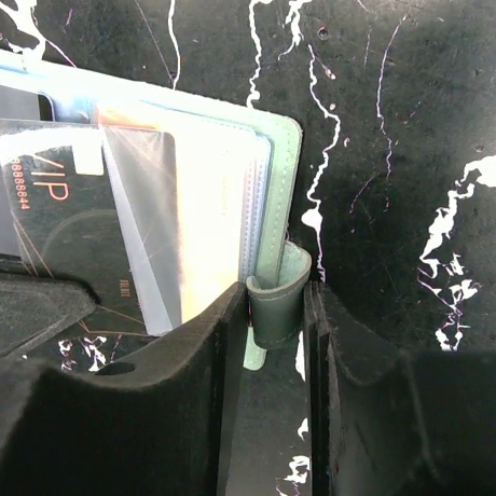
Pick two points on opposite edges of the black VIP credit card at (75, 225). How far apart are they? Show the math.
Actual size ≈ 3.6 cm
Opposite edges: (18, 239), (117, 216)
Size in pixels = √((117 − 18)² + (239 − 216)²) = 102 px
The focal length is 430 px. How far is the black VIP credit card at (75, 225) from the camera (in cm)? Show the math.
Distance from the camera = focal length × actual size ÷ size in pixels = 430 × 3.6 ÷ 102 = 15.2 cm
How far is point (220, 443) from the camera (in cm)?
9.1
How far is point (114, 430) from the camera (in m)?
0.045
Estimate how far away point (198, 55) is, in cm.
12.8
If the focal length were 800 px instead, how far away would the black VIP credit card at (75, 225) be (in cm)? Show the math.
Distance from the camera = focal length × actual size ÷ size in pixels = 800 × 3.6 ÷ 102 = 28.2 cm
